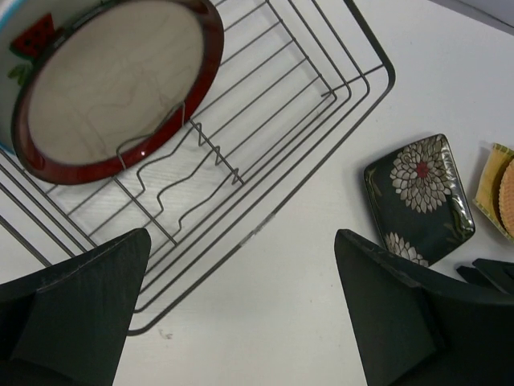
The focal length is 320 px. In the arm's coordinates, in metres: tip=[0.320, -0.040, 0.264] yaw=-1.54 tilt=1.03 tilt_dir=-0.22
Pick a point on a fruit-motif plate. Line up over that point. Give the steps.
Fruit-motif plate: at (25, 36)
Where the gripper would land: (170, 229)
Gap right in the picture ~ -0.109 m
Gap up in the picture ~ 0.109 m
Picture right, in the arm's axes = (cos(yaw), sin(yaw)) = (cos(-1.54), sin(-1.54)) = (0.031, -1.000)
Picture up, in the arm's axes = (-sin(yaw), cos(yaw)) = (1.000, 0.031)
Move = gap right * picture right + gap up * picture up = -0.109 * (0.031, -1.000) + 0.109 * (1.000, 0.031) = (0.106, 0.112) m
Goal = tip + move = (0.320, -0.040) + (0.106, 0.112) = (0.426, 0.072) m
Length of the move = sqrt(0.106**2 + 0.112**2) = 0.154 m
Lined up already (within 0.02 m)? 0.154 >= 0.02, so no
